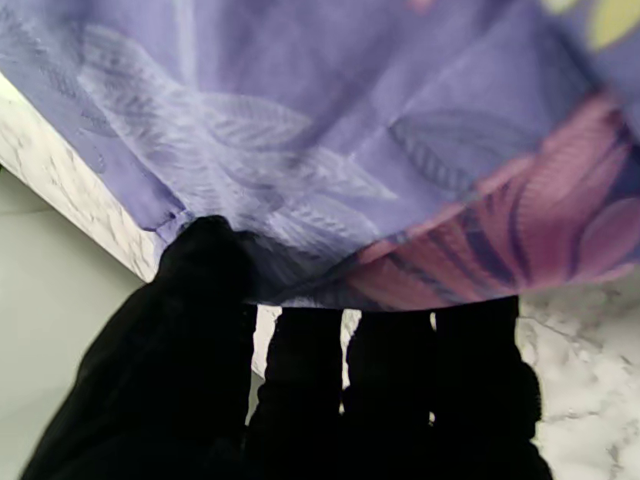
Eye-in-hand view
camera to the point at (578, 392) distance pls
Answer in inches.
7.6
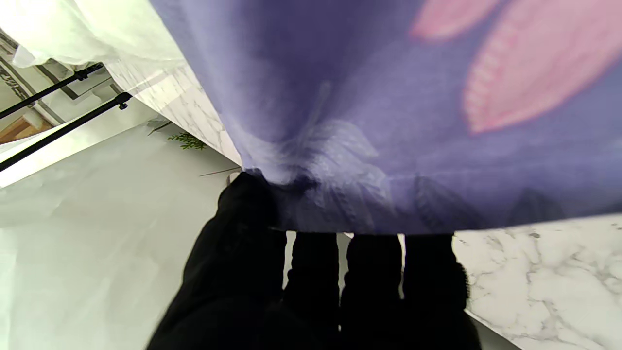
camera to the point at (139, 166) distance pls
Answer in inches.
24.6
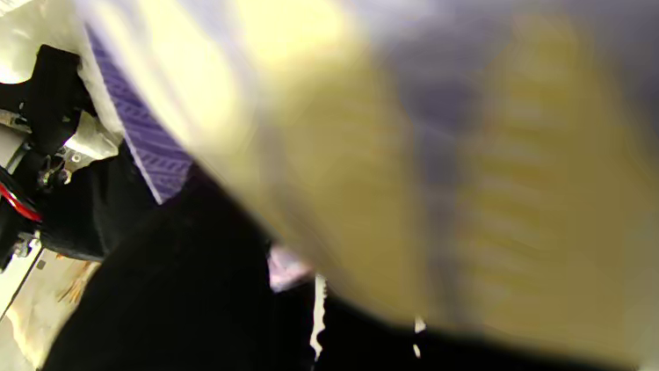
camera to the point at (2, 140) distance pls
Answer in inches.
9.3
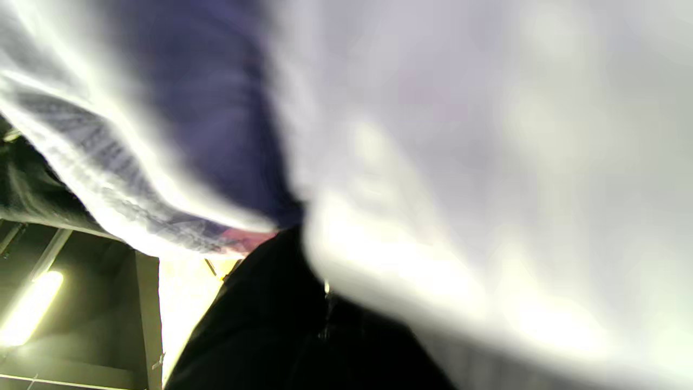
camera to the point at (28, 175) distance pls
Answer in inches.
5.6
